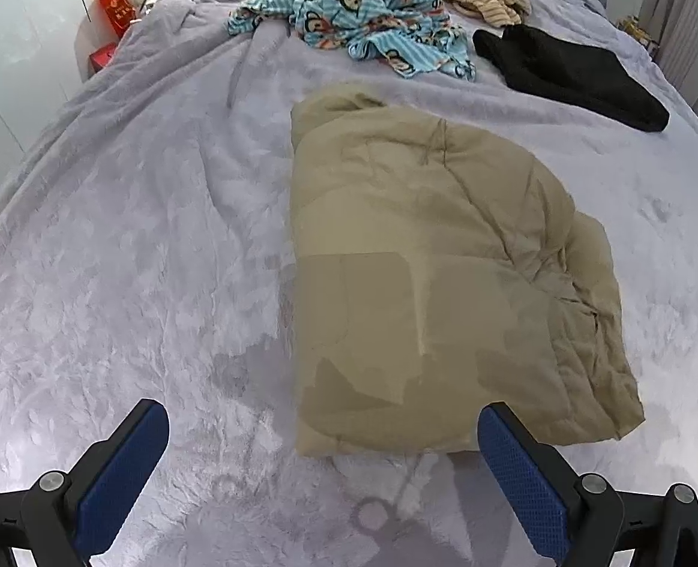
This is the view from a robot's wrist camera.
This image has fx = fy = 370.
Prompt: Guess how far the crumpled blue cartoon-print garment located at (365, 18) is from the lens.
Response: 24.2 in

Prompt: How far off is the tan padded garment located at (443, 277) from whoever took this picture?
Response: 10.2 in

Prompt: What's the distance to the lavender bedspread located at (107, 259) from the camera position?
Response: 14.8 in

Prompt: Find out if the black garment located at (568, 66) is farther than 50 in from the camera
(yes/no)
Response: no

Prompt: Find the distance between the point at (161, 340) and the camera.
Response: 13.3 in

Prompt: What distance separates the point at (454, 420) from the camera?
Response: 8.7 in

